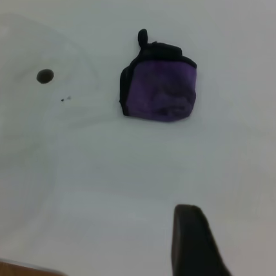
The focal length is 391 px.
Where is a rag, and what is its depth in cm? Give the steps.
Pixel: (160, 88)
Opposite edges: (123, 71), (195, 82)
Size in the image = √((195 - 123)² + (82 - 71)²) = 73 px
Real size ≈ 11.1 cm
Depth = focal length × real size / size in the image = 391 × 11.1 / 73 = 59.5 cm
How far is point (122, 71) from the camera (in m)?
0.622
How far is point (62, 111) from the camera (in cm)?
59.1
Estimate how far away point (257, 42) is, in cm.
63.1
